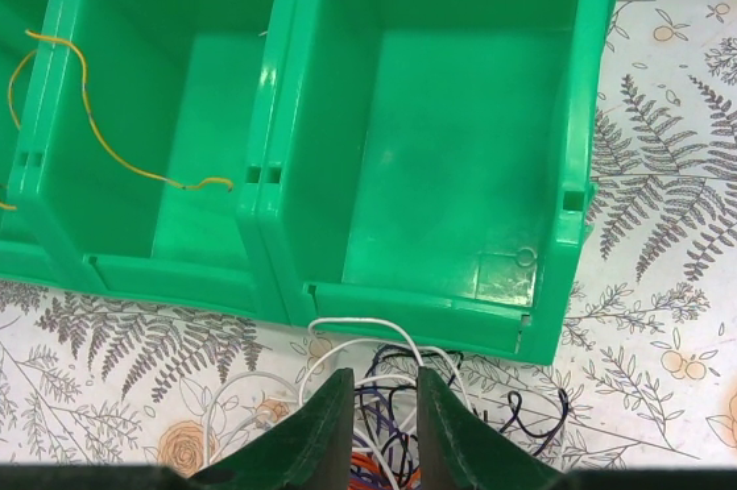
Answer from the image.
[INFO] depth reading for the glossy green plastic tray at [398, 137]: 10.8in
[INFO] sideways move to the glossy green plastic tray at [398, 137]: 0.2in to the right
